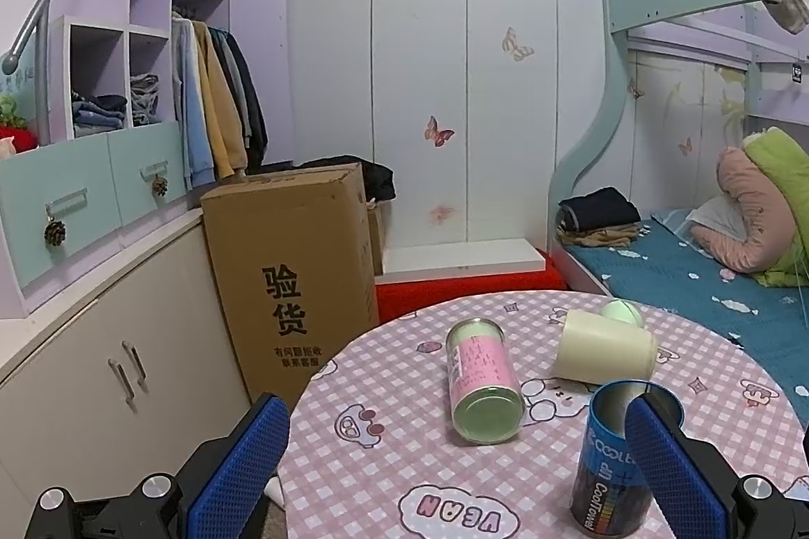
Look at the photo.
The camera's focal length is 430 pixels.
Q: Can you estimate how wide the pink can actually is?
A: 61 millimeters
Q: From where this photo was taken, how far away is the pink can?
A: 364 millimeters
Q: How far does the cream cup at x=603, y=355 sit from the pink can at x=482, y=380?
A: 138 millimeters
